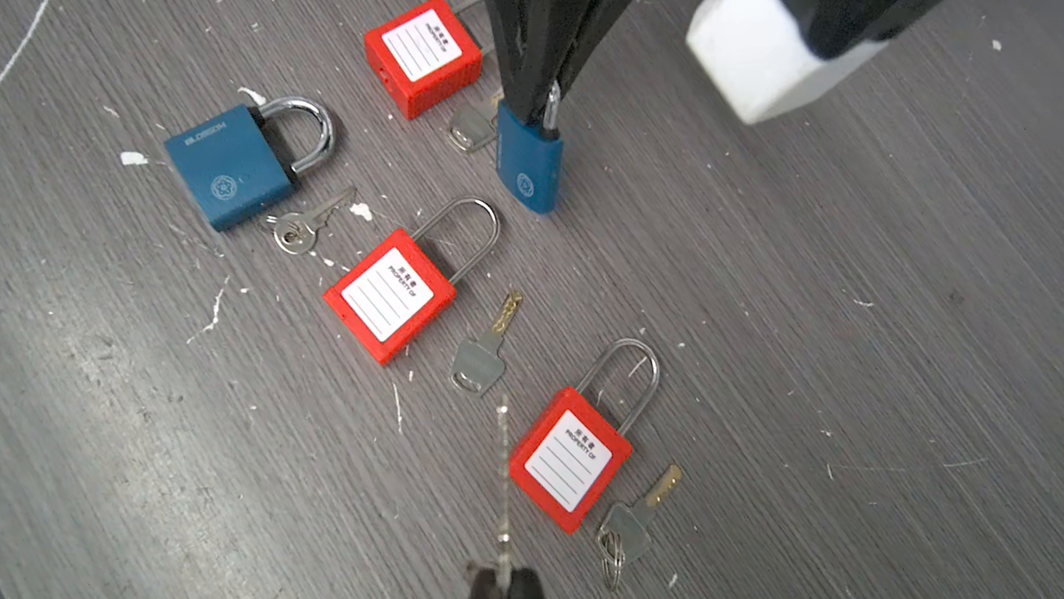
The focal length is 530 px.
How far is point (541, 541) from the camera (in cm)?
23.8
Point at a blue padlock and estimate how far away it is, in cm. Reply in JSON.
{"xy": [223, 157], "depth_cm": 23.6}
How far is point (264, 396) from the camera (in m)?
0.233
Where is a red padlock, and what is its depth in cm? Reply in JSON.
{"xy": [573, 451], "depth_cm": 22.8}
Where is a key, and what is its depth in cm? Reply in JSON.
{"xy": [479, 366], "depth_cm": 24.8}
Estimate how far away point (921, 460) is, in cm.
27.7
